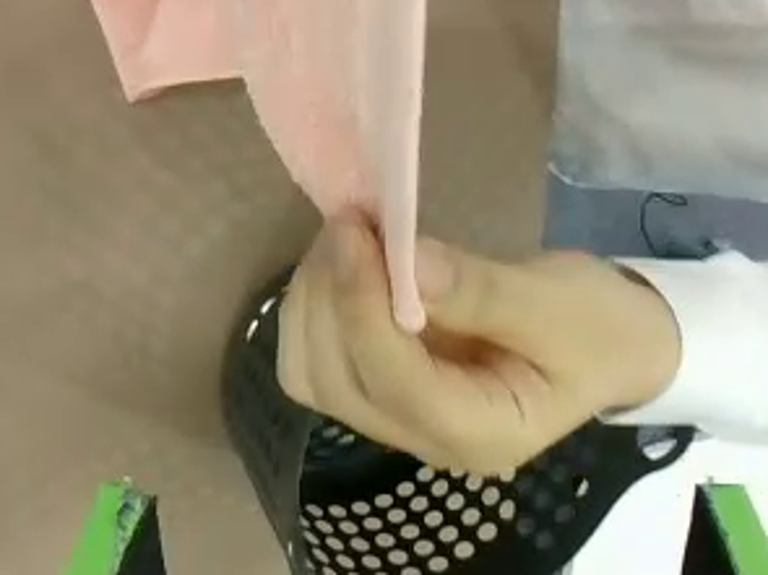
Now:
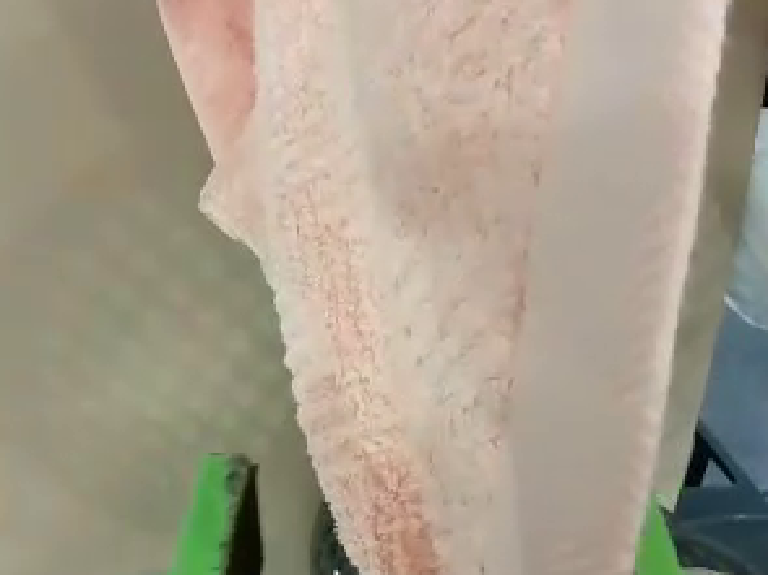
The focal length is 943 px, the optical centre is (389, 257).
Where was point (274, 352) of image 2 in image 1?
[170, 212]
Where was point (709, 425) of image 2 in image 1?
hidden
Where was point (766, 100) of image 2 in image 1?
out of view
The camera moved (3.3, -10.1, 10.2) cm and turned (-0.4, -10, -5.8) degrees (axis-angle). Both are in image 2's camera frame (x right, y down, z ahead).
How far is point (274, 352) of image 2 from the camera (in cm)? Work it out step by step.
Match in image 1: (170, 212)
Lens distortion: small
With the camera's turn undone = (170, 212) rotated by (0.4, 10, 5.8) degrees = (344, 193)
Parallax in y = 193 - 352 = -159 px
Pixels from centre = 193 - 257 = -64 px
Depth = (focal length × move down - pixels from centre × move ahead) / parallax = (943 × (-10.1) - (-64) × 10.2) / (-159) = (-9524.3 - (-652.8)) / (-159) = -8871.5 / (-159) = 55.8 cm
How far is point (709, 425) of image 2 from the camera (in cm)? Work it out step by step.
Match in image 1: hidden, so can't triangulate
Estimated depth ≈ 180.8 cm
